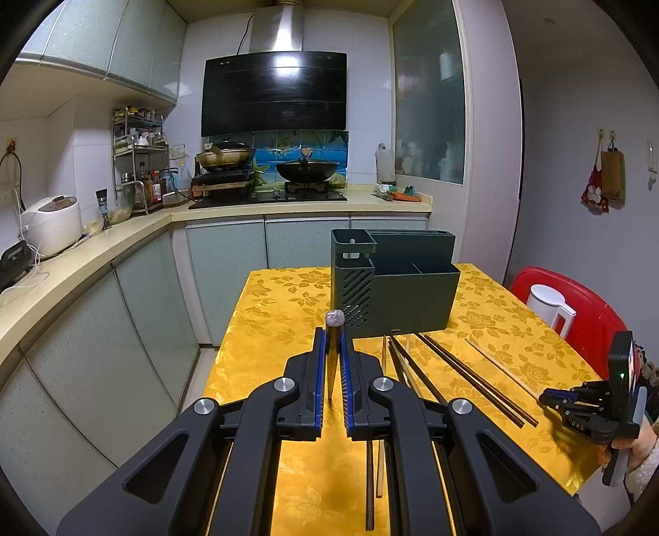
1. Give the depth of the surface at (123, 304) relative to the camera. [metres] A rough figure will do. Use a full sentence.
The surface at (123, 304) is at a depth of 0.60 metres.
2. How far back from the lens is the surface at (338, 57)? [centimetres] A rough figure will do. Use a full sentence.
The z-distance from the camera to the surface at (338, 57) is 109 centimetres.
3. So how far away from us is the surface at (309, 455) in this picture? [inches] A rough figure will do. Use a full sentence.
The camera sees the surface at (309, 455) at a depth of 9 inches.
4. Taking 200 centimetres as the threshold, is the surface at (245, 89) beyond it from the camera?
nope
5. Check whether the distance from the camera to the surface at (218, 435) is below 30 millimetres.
nope
